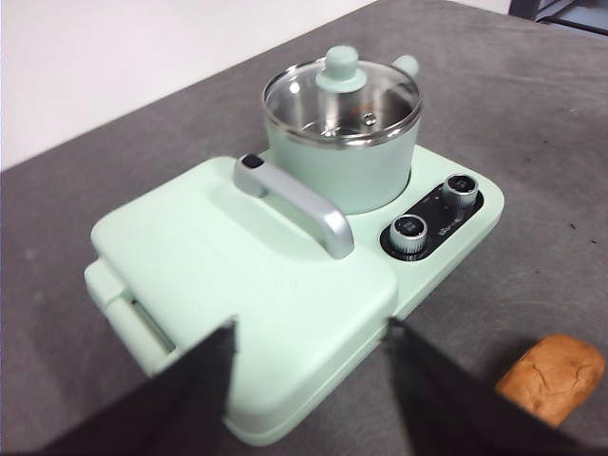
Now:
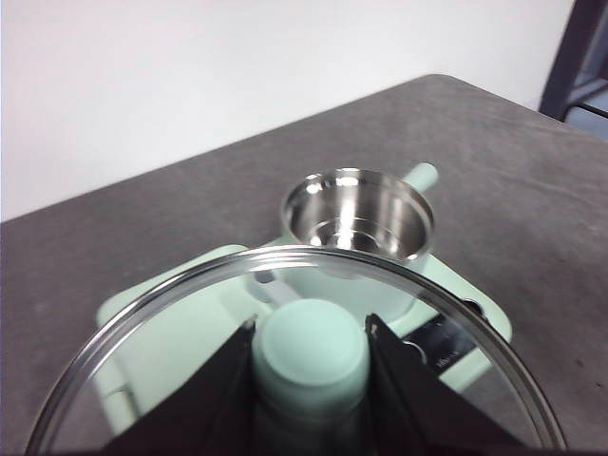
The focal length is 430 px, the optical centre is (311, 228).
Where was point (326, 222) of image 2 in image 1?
[312, 123]
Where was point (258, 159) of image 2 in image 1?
[231, 91]
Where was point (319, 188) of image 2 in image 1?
[300, 87]
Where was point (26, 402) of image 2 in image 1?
[31, 337]
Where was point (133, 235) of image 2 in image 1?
[114, 176]
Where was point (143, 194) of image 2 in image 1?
[118, 138]
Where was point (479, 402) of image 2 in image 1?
[478, 269]
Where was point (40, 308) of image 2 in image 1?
[30, 253]
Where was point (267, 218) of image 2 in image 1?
[250, 143]
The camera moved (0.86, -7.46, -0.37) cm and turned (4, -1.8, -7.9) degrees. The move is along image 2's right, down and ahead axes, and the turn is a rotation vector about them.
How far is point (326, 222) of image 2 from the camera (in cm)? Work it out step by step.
Match in image 1: (312, 123)
Lens distortion: small
Without the rotation = (312, 123) rotated by (-4, 1.8, 7.9) degrees = (338, 156)
Shift in y = 156 − 222 = -66 px
Pixels from centre = 156 − 228 = -72 px
Depth = (focal length × move down − pixels from centre × move ahead) / shift = (430 × (-7.46) − (-72) × (-0.37)) / (-66) = (-3207.8 − 26.64) / (-66) = -3234.44 / (-66) = 49.0 cm
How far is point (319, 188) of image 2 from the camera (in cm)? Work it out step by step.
Match in image 1: (300, 87)
Lens distortion: small
Without the rotation = (300, 87) rotated by (-4, 1.8, 7.9) degrees = (331, 120)
Shift in y = 120 − 188 = -68 px
Pixels from centre = 120 − 228 = -108 px
Depth = (focal length × move down − pixels from centre × move ahead) / shift = (430 × (-7.46) − (-108) × (-0.37)) / (-68) = (-3207.8 − 39.96) / (-68) = -3247.76 / (-68) = 47.8 cm
